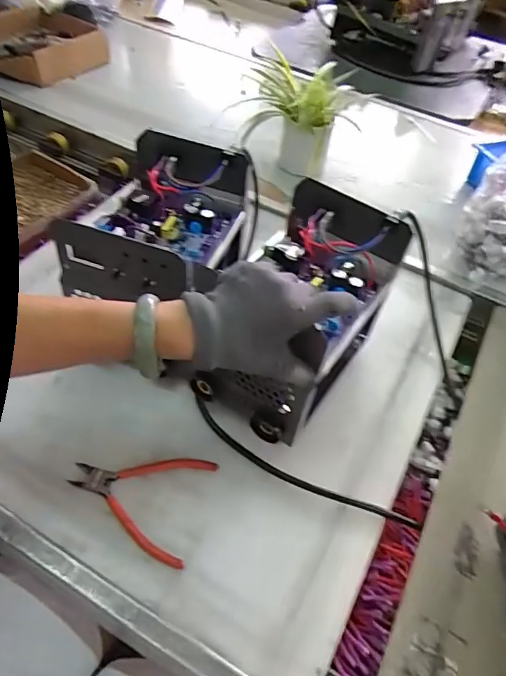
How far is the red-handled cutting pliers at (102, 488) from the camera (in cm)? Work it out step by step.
Edge pixels: (77, 467), (218, 467)
Actual span parallel to the image plane ≈ 14.8 cm
Apparent span = 218 - 77 = 141 px
Focal length ≈ 500 px
Distance = focal length × actual span / apparent span = 500 × 14.8 / 141 = 52.5 cm
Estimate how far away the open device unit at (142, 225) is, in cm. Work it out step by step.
Edge pixels: (54, 223), (255, 222)
Actual span parallel to the image plane ≈ 24.0 cm
Apparent span = √((255 - 54)² + (223 - 222)²) = 201 px
Distance = focal length × actual span / apparent span = 500 × 24.0 / 201 = 59.7 cm
